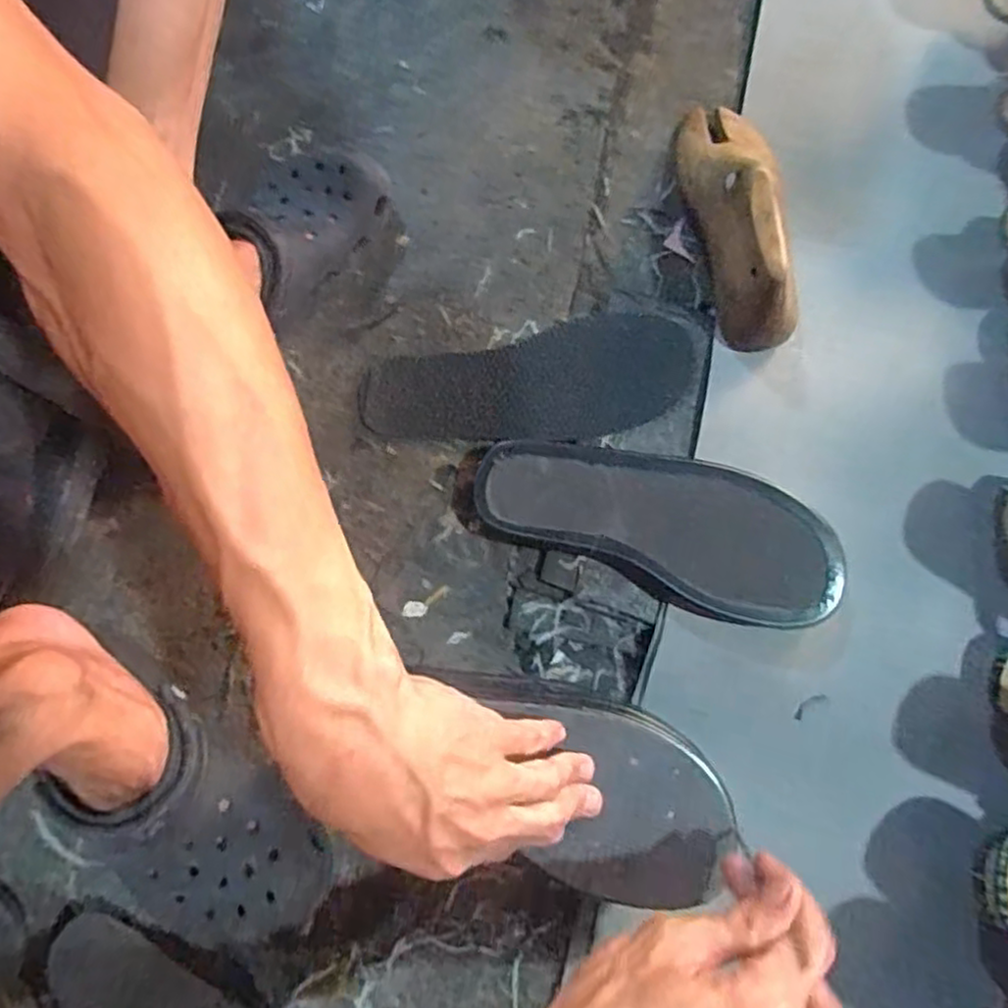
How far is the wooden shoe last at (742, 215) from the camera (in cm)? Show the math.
Edge pixels: (712, 108), (765, 351)
Real size ~ 19.1 cm
Apparent size = sqrt((765 - 712)**2 + (351 - 108)**2) = 249 px
Focal length ~ 690 px
Distance from the camera = focal length * real size / apparent size = 690 * 19.1 / 249 = 52.9 cm
